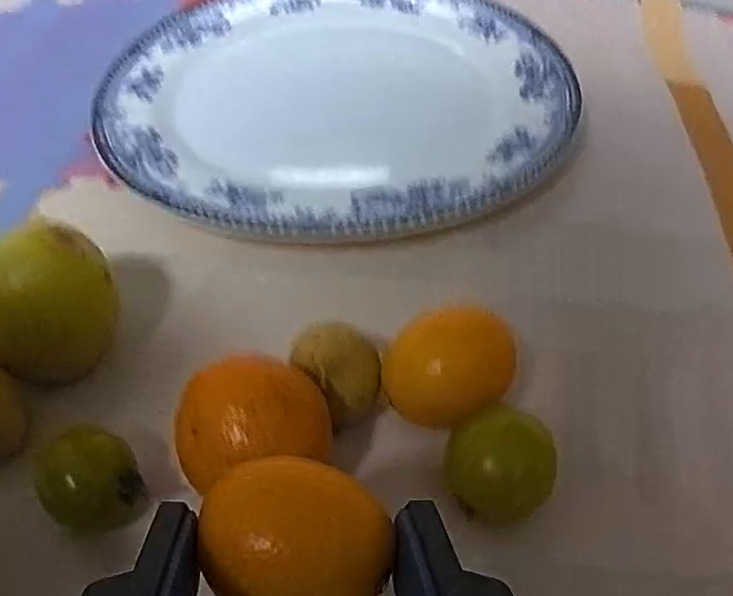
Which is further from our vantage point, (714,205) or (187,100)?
(187,100)

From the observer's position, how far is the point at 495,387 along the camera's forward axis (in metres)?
0.177

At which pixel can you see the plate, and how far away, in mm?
[128,95], 296 mm

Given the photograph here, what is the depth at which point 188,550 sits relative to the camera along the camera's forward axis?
100 mm

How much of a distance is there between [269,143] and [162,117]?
54 millimetres

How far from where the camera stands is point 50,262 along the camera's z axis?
0.181 metres

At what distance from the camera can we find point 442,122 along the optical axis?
28.5 centimetres

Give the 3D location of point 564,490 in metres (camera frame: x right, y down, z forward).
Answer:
(0.055, 0.052, 0.177)

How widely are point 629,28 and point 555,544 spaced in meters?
0.296

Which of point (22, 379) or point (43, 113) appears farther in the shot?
point (43, 113)

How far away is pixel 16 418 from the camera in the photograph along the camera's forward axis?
0.179m

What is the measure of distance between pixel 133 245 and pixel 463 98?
15.7cm

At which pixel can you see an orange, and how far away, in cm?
(297, 543), 10.1 cm

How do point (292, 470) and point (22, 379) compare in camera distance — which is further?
point (22, 379)

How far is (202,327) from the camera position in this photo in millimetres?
217

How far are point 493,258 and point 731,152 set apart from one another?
5.63 inches

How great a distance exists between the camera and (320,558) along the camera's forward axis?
0.101 meters

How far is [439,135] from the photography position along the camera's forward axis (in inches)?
10.95

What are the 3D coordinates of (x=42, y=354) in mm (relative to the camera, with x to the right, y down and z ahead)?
(-95, 16, 184)
